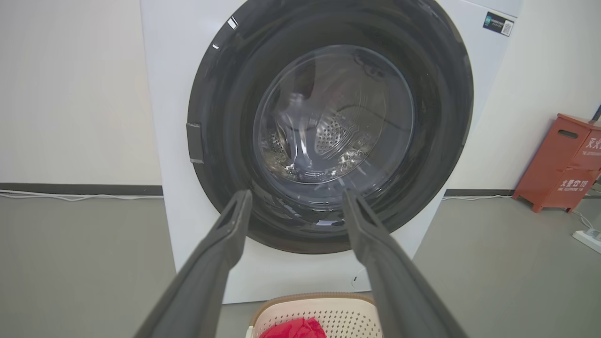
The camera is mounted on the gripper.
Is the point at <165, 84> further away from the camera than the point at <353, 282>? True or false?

false

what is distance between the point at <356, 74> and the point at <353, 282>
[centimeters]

51.4

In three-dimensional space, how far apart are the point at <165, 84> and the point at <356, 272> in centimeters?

58.2

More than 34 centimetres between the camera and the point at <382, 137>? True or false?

true

